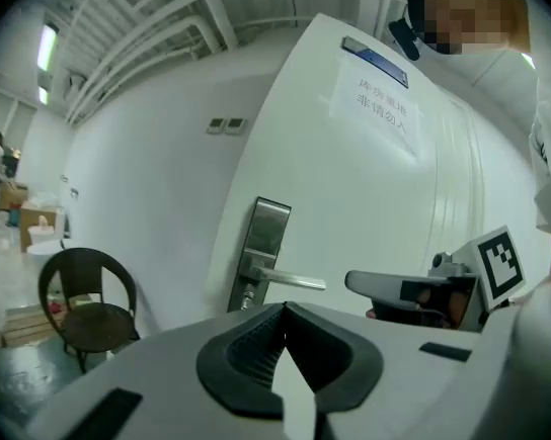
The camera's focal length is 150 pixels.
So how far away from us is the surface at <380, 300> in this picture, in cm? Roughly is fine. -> The surface at <380, 300> sits about 13 centimetres away.
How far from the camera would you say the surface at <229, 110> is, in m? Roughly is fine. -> The surface at <229, 110> sits about 0.70 metres away.
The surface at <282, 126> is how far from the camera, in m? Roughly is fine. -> Depth: 0.30 metres.
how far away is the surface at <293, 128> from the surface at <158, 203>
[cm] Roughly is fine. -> Around 77 centimetres, point to point.
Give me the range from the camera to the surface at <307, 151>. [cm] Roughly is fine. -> 31 centimetres.
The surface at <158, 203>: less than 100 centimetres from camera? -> yep
